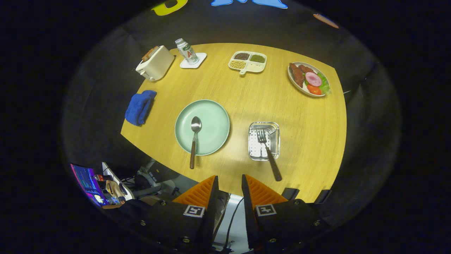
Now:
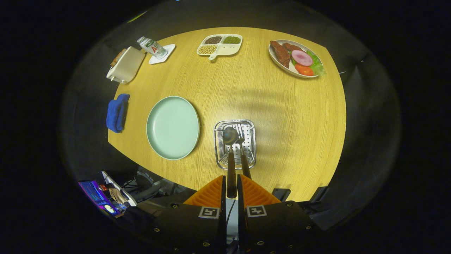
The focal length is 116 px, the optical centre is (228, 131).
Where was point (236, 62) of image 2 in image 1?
[261, 79]
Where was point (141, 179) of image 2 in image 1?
[140, 178]
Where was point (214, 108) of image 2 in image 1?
[242, 115]
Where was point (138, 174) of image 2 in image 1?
[138, 173]
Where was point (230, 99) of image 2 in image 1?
[256, 109]
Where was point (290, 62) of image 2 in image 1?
[304, 82]
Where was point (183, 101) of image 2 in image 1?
[216, 104]
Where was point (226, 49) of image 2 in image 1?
[253, 66]
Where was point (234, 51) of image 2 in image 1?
[260, 69]
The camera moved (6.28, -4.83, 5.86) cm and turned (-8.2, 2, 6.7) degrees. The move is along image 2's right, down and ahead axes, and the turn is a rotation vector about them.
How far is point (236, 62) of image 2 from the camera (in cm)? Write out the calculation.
In image 1: (261, 79)
Lens distortion: too large to triangulate
Depth by eye ≈ 31.5 cm
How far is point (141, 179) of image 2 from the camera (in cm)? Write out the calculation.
In image 1: (140, 178)
Lens distortion: too large to triangulate
Depth by eye ≈ 120.9 cm
